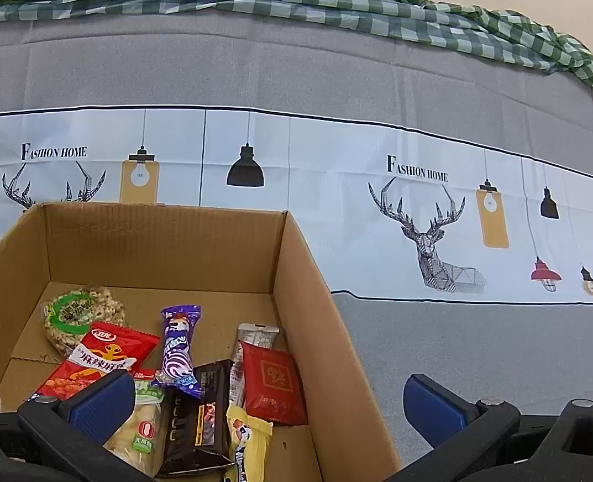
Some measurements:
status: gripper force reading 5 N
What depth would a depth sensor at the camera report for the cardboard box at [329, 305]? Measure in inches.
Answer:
11.4
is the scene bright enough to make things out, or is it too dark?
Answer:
bright enough
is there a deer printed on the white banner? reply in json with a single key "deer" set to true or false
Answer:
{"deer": true}
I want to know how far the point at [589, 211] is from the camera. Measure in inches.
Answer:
30.1
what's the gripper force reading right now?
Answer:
the gripper force reading is 5 N.
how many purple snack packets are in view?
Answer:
just one
